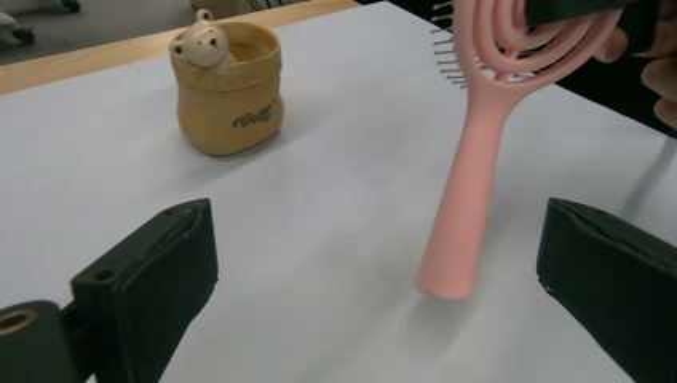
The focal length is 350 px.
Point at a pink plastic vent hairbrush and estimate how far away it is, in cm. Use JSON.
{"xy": [516, 58], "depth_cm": 14.8}
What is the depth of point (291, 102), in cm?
34.4
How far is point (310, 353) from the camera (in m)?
0.19
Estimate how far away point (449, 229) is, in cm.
17.2
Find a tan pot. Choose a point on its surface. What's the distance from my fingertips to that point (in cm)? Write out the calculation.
Where the fingertips would meet: pixel (368, 214), depth ≈ 11.4 cm
Tan pot: pixel (232, 107), depth ≈ 24.9 cm
Forward = object depth − fingertip depth = 24.9 − 11.4 = 13.5 cm
Right of the fingertips ≈ -8.6 cm
Down from the fingertips ≈ -6.8 cm
Distance = √(forward² + right² + down²) = √(13.5² + (-8.6)² + (-6.8)²) = 17.4 cm
